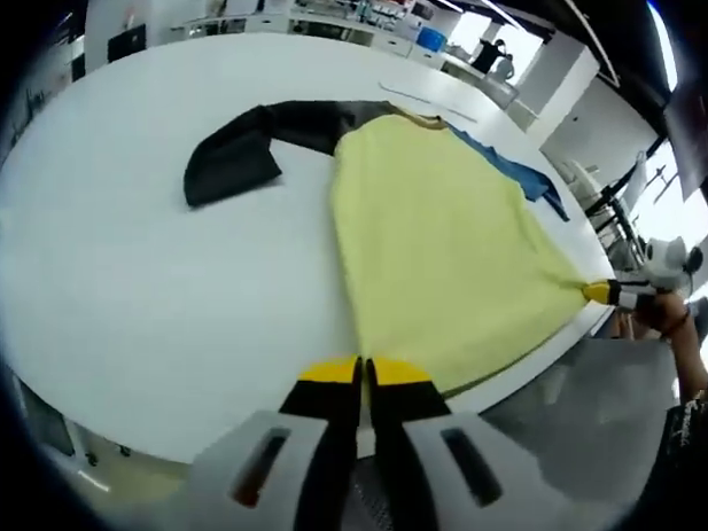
### Could you estimate how far the shirt at (443,250) is from the camera?
(A) 38 cm
(B) 22 cm
(B)

### How far does the spot at (368,262) lie from the point of view of this shot?
(A) 39 cm
(B) 82 cm
(C) 19 cm
(C)

### Quick check: how far is the shirt at (443,250) from the spot at (368,262)?
(A) 8 cm
(B) 5 cm
(A)

### how about the spot at (371,315), is it farther than 10 cm from the camera
(A) No
(B) Yes
(B)

